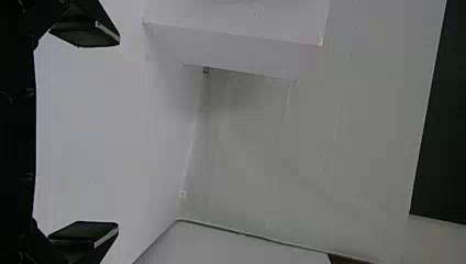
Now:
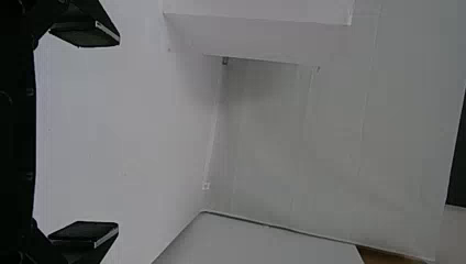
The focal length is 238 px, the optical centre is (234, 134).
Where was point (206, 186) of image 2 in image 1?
[182, 194]
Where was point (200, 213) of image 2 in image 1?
[176, 221]
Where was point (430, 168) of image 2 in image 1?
[395, 180]
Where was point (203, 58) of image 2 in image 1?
[184, 68]
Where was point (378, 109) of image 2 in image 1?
[350, 123]
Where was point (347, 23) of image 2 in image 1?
[319, 44]
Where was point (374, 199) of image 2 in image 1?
[345, 209]
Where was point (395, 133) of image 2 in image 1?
[365, 146]
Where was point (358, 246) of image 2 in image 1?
[330, 255]
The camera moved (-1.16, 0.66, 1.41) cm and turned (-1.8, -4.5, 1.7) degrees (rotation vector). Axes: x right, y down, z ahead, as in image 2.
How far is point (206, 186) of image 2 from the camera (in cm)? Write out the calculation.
In image 1: (182, 194)
Lens distortion: small
Corrected for the turn = (182, 194) rotated by (1.8, 4.5, -1.7) degrees = (203, 187)
Shift in x = 203 − 206 = -3 px, too small to triangulate
Depth by eye ≈ 105.6 cm
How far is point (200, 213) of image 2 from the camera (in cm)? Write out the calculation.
In image 1: (176, 221)
Lens distortion: small
Corrected for the turn = (176, 221) rotated by (1.8, 4.5, -1.7) degrees = (198, 213)
Shift in x = 198 − 200 = -2 px, too small to triangulate
Depth by eye ≈ 104.8 cm
